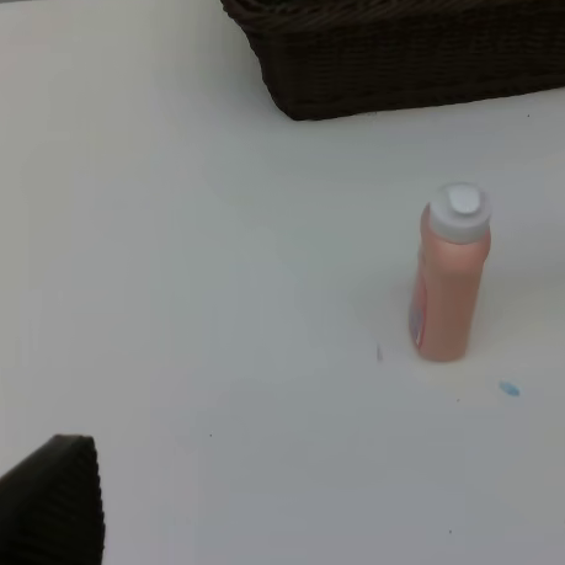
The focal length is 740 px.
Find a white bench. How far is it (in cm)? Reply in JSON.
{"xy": [100, 220], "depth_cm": 50.6}
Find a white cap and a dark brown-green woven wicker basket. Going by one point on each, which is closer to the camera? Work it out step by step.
White cap: pixel (459, 214), depth ≈ 34.2 cm
Dark brown-green woven wicker basket: pixel (431, 60), depth ≈ 52.9 cm
Comparison: 34.2 < 52.9
Closer: white cap
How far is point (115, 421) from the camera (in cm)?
40.6
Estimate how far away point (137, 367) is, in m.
0.429
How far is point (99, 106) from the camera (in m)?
0.585
